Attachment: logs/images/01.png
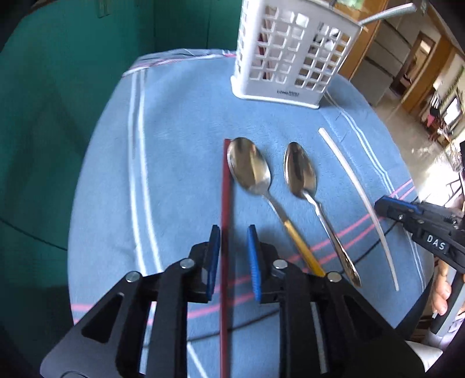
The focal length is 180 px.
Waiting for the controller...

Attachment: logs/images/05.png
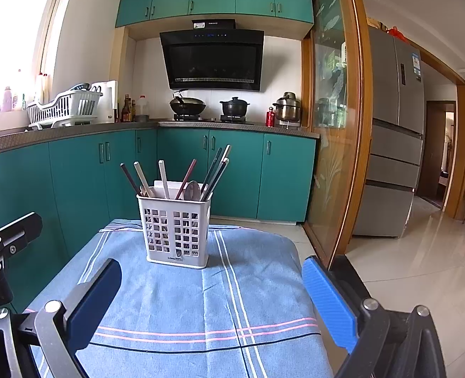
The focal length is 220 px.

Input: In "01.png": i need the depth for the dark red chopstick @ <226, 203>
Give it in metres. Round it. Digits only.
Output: 0.15
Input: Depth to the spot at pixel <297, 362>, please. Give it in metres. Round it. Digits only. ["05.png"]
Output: 0.23
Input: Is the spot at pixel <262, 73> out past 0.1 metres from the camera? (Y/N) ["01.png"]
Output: Y
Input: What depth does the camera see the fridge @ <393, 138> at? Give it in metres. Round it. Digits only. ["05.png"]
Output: 1.39
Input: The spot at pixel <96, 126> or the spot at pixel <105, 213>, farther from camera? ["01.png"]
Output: spot at pixel <96, 126>
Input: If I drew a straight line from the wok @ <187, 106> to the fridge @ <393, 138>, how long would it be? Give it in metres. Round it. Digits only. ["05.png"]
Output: 1.74
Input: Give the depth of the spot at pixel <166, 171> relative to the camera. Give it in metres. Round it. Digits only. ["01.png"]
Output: 0.15
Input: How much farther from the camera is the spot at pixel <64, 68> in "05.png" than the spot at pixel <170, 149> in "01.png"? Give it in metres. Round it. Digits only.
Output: 0.83
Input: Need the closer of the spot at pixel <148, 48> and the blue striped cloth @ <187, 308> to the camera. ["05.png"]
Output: blue striped cloth @ <187, 308>
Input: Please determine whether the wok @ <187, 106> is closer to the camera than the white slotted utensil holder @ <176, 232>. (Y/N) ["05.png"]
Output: N
